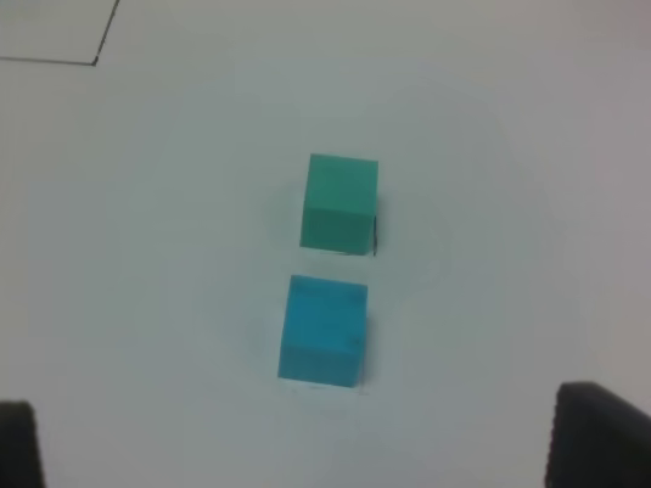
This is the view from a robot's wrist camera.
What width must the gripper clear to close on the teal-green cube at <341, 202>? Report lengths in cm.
about 3.9 cm
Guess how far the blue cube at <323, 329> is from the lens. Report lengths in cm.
about 36.2 cm
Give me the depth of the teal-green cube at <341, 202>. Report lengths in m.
about 0.399 m
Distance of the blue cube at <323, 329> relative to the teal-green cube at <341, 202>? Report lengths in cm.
about 7.5 cm
